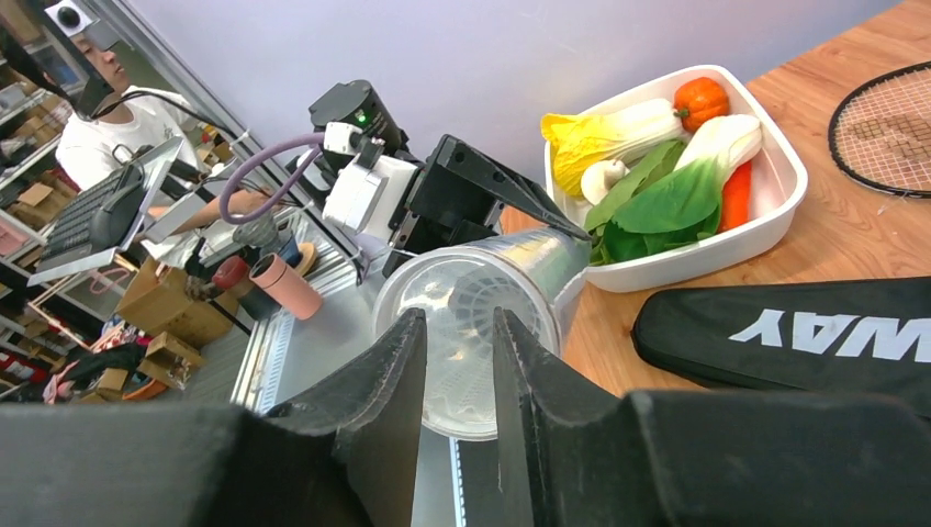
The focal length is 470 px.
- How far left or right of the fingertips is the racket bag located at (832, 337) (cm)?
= 34.6 right
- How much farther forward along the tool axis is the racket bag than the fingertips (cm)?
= 13.9
